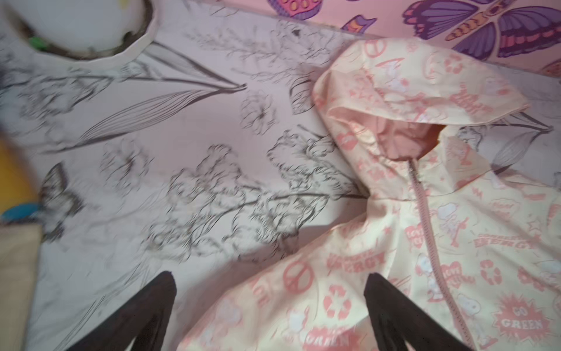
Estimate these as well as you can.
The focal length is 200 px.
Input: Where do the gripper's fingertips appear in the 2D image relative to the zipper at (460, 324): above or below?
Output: Above
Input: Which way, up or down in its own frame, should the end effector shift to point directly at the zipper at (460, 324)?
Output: Down
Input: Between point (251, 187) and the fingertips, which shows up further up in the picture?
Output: Point (251, 187)
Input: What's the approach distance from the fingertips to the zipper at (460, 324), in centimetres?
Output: 7.5 centimetres
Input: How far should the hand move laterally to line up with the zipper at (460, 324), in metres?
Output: Right 0.236 metres
